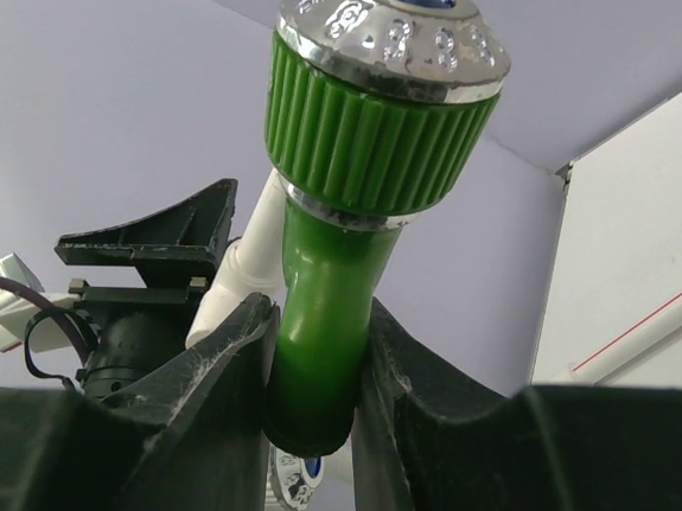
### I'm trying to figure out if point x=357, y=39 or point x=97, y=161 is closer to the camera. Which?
Should be point x=357, y=39.

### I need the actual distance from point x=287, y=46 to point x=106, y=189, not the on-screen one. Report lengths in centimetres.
It comes to 62.1 centimeters.

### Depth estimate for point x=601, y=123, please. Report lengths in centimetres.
It's roughly 74.9 centimeters from the lens.

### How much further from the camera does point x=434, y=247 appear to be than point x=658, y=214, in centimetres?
About 17.3 centimeters further away.

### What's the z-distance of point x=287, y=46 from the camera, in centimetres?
The camera is 7.6 centimeters from point x=287, y=46.

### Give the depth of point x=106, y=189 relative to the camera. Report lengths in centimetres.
Depth: 62.5 centimeters.

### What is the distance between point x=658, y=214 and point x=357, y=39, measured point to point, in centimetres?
I get 61.9 centimeters.

